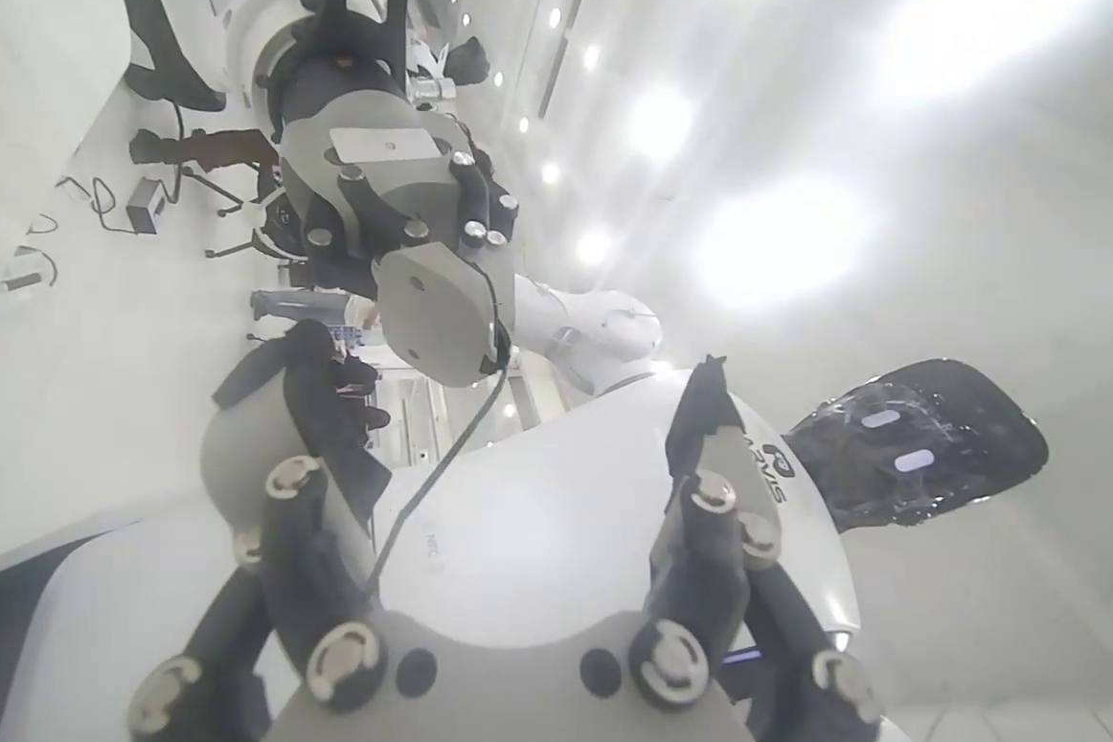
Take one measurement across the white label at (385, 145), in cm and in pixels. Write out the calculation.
Actual size: about 3.8 cm
Edge pixels: (333, 145), (436, 145)
Size in pixels = 436 - 333 = 103 px
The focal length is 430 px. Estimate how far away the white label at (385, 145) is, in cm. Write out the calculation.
Distance = focal length * actual size / size in pixels = 430 * 3.8 / 103 = 15.9 cm
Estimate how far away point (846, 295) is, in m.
3.440
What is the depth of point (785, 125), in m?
3.577
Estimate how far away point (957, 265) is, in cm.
294.5
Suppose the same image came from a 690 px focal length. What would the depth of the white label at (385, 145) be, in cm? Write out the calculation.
Distance = focal length * actual size / size in pixels = 690 * 3.8 / 103 = 25.5 cm
